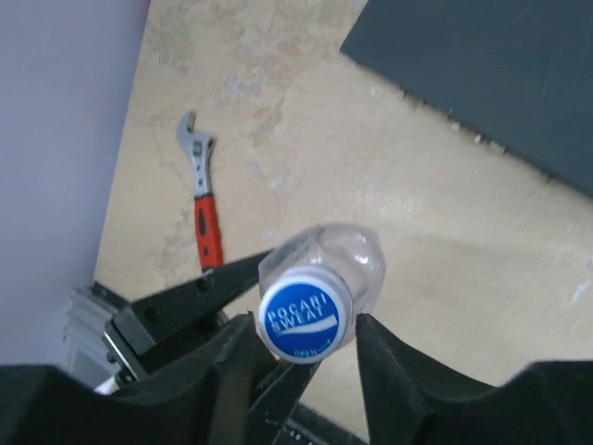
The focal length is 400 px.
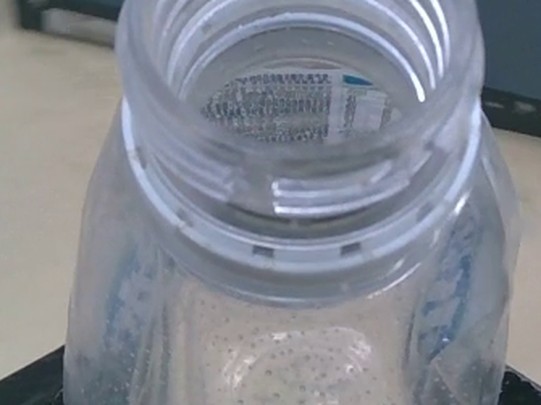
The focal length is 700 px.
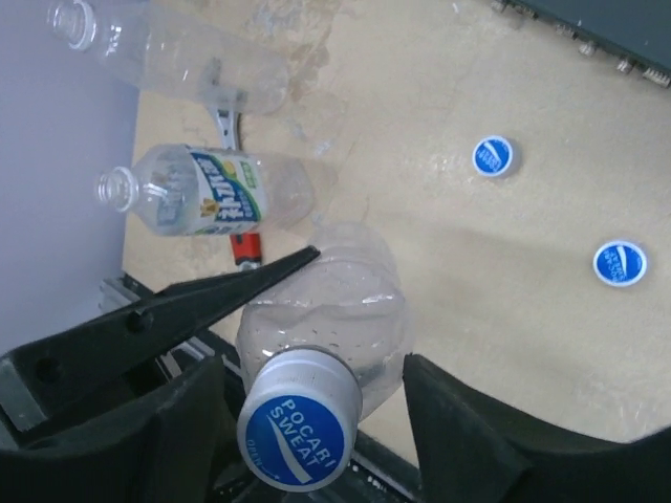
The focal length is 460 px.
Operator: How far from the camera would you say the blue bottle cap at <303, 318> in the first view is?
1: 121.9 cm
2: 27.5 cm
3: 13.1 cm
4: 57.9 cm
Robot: 3
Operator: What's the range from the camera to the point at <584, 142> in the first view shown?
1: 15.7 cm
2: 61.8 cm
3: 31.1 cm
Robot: 3
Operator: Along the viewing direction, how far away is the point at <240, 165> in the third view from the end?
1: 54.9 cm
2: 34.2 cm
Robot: 1
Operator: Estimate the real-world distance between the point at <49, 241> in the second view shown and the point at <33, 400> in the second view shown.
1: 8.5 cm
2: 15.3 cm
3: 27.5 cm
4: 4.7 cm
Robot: 3
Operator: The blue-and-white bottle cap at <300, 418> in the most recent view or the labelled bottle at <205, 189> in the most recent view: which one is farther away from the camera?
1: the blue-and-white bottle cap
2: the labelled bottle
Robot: 2
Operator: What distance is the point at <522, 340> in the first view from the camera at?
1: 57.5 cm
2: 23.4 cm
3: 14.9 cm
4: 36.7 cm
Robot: 4
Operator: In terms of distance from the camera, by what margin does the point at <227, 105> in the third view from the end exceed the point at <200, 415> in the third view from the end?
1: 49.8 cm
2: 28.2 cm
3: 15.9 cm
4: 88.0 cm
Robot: 1
